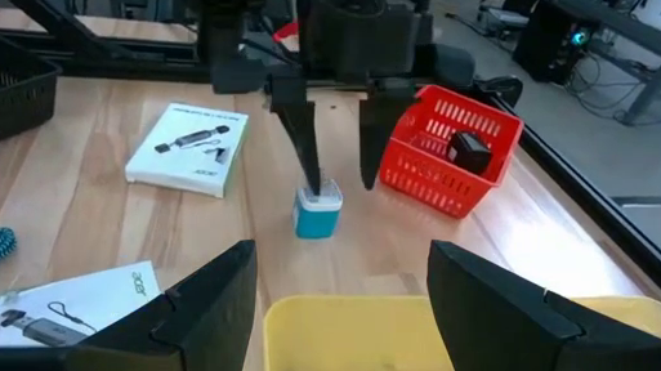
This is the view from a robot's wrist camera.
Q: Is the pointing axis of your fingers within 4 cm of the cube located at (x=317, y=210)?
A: No
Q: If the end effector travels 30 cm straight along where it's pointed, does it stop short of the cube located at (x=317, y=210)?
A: No
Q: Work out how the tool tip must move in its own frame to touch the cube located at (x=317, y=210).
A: 0.5 cm to the left, then 7.1 cm down, then 19.8 cm forward
